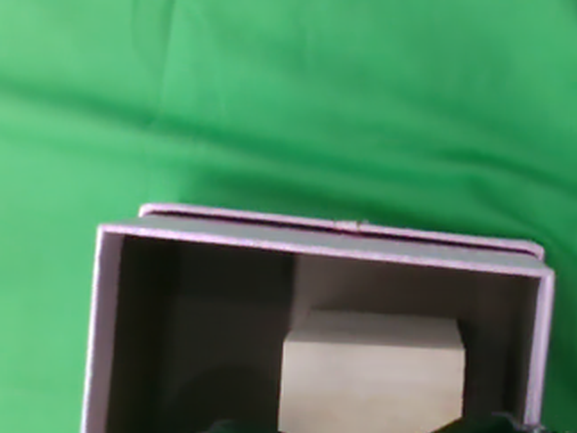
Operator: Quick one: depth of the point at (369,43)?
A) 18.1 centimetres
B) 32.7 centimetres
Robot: B)
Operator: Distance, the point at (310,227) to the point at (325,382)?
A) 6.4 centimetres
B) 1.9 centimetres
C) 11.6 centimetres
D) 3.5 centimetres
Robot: A)
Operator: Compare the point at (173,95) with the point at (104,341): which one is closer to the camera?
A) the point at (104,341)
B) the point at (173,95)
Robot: A)
